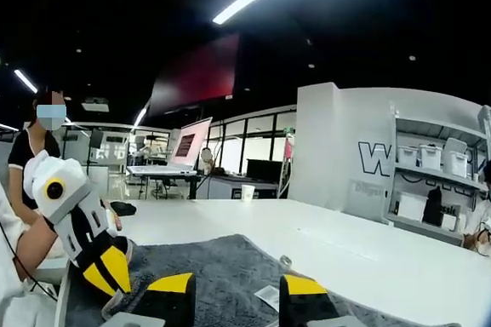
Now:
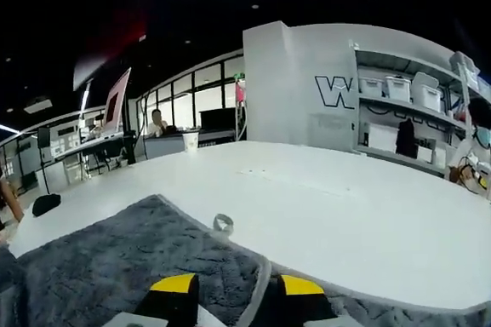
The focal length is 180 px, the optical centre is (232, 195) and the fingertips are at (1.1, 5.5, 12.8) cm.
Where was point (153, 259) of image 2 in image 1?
[251, 273]
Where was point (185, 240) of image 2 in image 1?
[268, 266]
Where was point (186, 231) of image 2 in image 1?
[267, 261]
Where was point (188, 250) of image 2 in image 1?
[270, 271]
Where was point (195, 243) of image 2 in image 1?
[274, 268]
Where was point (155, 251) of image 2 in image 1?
[250, 269]
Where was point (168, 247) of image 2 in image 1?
[258, 268]
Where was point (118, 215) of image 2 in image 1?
[212, 242]
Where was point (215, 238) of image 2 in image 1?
[284, 268]
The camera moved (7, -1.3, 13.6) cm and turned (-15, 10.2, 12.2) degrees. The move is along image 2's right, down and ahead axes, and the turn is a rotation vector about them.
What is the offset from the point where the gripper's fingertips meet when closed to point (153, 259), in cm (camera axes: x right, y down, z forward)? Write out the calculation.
In image 1: (251, 273)
Lens distortion: too large to triangulate
Depth ≈ 14.5 cm
Right of the camera ≈ -7.1 cm
Down from the camera ≈ 5.8 cm
Offset = (right, down, depth) - fingertips = (-7.1, 5.8, 14.5) - (1.1, 5.5, 12.8) = (-8.2, 0.3, 1.7) cm
Between the fingers? no
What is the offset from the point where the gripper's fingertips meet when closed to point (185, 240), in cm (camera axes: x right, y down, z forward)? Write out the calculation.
In image 1: (268, 266)
Lens distortion: too large to triangulate
Depth ≈ 17.2 cm
Right of the camera ≈ -4.6 cm
Down from the camera ≈ 4.5 cm
Offset = (right, down, depth) - fingertips = (-4.6, 4.5, 17.2) - (1.1, 5.5, 12.8) = (-5.7, -1.0, 4.4) cm
Between the fingers? no
